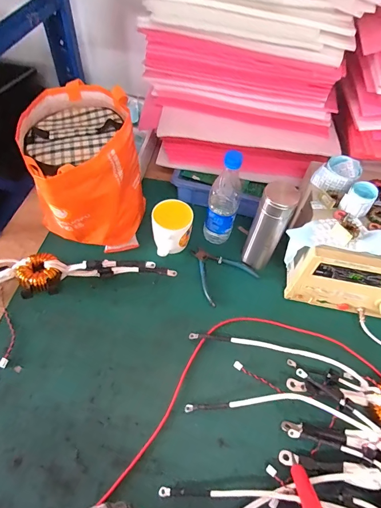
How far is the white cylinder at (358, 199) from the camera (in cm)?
58.2
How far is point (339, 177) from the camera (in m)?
0.60
